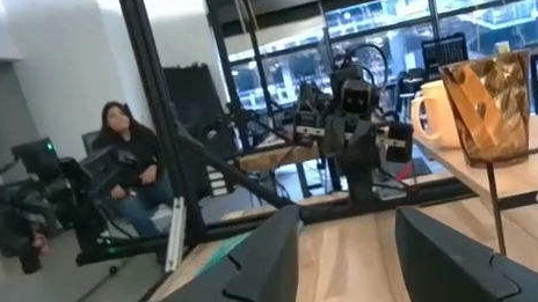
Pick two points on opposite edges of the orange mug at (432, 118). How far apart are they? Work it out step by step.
Physical size ≈ 8.4 cm
Endpoints: (424, 84), (439, 145)
Apparent size = √((439 - 424)² + (145 - 84)²) = 63 px
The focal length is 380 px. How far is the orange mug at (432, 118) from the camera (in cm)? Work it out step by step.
Depth = focal length × physical size / apparent size = 380 × 8.4 / 63 = 50.7 cm
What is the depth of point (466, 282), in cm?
7.0
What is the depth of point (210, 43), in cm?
371.4
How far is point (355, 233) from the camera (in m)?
0.679
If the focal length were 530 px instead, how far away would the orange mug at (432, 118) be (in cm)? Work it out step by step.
Depth = focal length × physical size / apparent size = 530 × 8.4 / 63 = 70.7 cm
